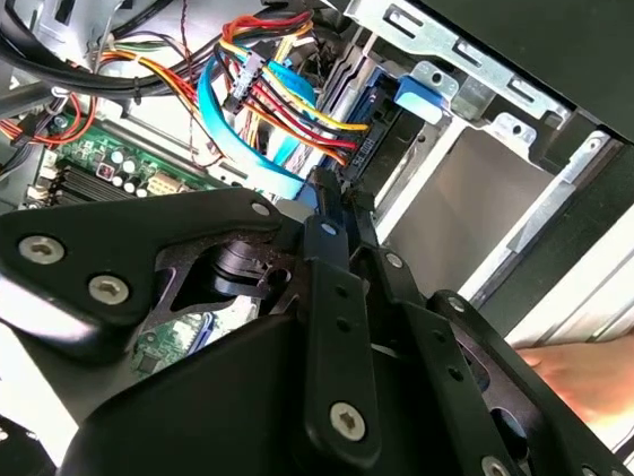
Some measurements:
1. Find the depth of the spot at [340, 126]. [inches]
Around 6.5 inches.
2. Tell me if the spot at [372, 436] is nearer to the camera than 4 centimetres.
No
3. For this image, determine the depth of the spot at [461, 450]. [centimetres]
Depth: 6.8 centimetres.
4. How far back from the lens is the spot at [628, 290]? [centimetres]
Somewhere near 40.6 centimetres.
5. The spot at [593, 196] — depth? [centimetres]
Close to 16.5 centimetres.
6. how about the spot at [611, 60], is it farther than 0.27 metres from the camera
No
